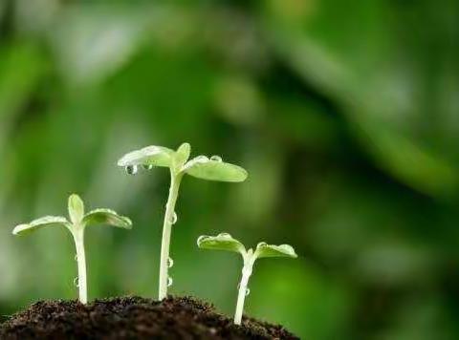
how far away is the green leaf located at x=214, y=169 from the camera in this shot
1: 47.3cm
2: 29.5cm
3: 18.4cm
4: 11.5cm
1
the green sprout located at x=177, y=174, width
1: 0.8cm
2: 1.4cm
3: 2.4cm
4: 4.0cm
4
From the image, estimate how long the pale green stem located at x=167, y=233 really is.
1: 15.3cm
2: 4.1cm
3: 8.0cm
2
How far from the camera would you say the pale green stem located at x=167, y=233 is?
1: 48.5cm
2: 69.5cm
1
What is the depth value of the green sprout located at x=177, y=174?
1: 48.4cm
2: 31.1cm
1
